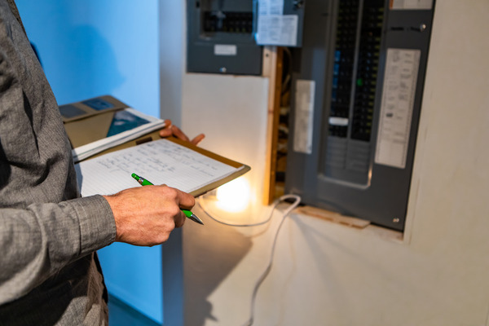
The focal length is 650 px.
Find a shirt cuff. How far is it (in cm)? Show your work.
Location: (94, 223)
Endpoints: (90, 196), (98, 248)
Apparent span = √((98 - 90)² + (248 - 196)²) = 53 px
True span ≈ 7.1 cm
Depth = focal length × true span / apparent span = 650 × 7.1 / 53 = 87.1 cm
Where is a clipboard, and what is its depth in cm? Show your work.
Location: (132, 146)
Endpoints: (80, 160), (249, 169)
Apparent span = √((249 - 80)² + (169 - 160)²) = 169 px
True span ≈ 29.2 cm
Depth = focal length × true span / apparent span = 650 × 29.2 / 169 = 112.3 cm
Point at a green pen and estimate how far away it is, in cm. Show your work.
Location: (185, 211)
Endpoints: (132, 174), (203, 223)
Apparent span = √((203 - 132)² + (223 - 174)²) = 86 px
True span ≈ 13.3 cm
Depth = focal length × true span / apparent span = 650 × 13.3 / 86 = 100.5 cm
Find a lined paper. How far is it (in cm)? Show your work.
Location: (150, 169)
Endpoints: (77, 174), (241, 167)
Apparent span = √((241 - 77)² + (174 - 167)²) = 164 px
True span ≈ 27.8 cm
Depth = focal length × true span / apparent span = 650 × 27.8 / 164 = 110.2 cm
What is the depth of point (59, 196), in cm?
90.6
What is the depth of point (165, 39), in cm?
149.8
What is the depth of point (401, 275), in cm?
126.9
